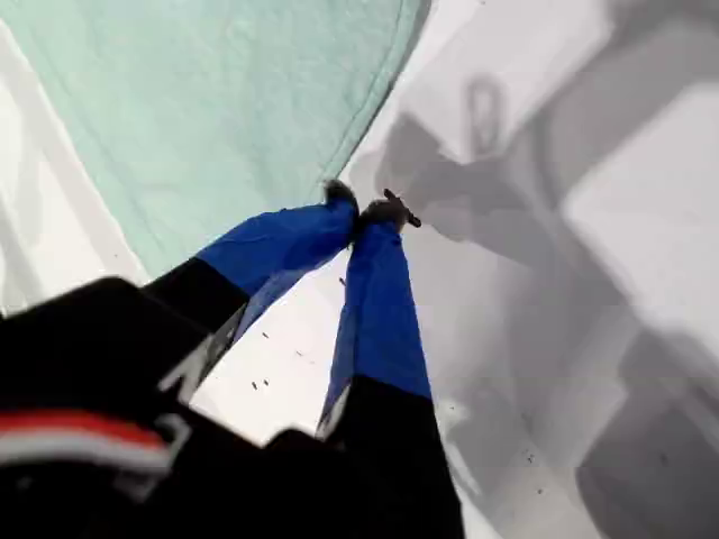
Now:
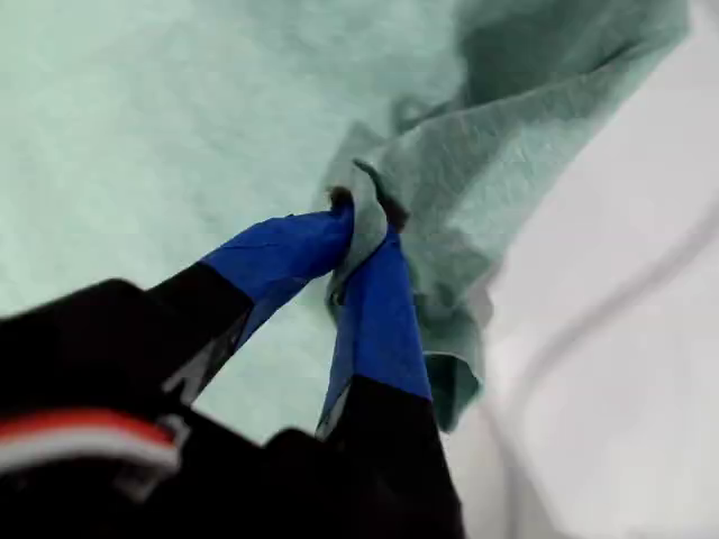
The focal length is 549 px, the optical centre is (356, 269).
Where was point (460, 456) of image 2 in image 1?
[502, 107]
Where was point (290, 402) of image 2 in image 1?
[279, 129]
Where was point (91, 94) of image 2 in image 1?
out of view
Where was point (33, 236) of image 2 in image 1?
[35, 41]
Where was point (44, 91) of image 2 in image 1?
out of view
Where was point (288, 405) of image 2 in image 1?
[278, 135]
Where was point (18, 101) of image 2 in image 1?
out of view
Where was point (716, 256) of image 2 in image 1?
out of view
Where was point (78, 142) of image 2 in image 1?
out of view
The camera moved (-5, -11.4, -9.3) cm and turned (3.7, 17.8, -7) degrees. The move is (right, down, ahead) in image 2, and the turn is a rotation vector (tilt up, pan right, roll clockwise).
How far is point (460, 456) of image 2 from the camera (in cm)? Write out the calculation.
In image 1: (502, 107)
Lens distortion: small
Without the rotation = (502, 107) rotated by (-3.7, -17.8, 7) degrees = (343, 158)
Disparity in y = 158 - 456 = -298 px
Pixels from centre = 158 - 269 = -111 px
Depth = (focal length * move down - pixels from centre * move ahead) / disparity = (549 * (-11.4) - (-111) * (-9.3)) / (-298) = (-6258.6 - 1032.3) / (-298) = -7290.9 / (-298) = 24.5 cm
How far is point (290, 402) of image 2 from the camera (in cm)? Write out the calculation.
In image 1: (279, 129)
Lens distortion: small
Without the rotation = (279, 129) rotated by (-3.7, -17.8, 7) degrees = (112, 135)
Disparity in y = 135 - 402 = -267 px
Pixels from centre = 135 - 269 = -134 px
Depth = (focal length * move down - pixels from centre * move ahead) / disparity = (549 * (-11.4) - (-134) * (-9.3)) / (-267) = (-6258.6 - 1246.2) / (-267) = -7504.8 / (-267) = 28.1 cm
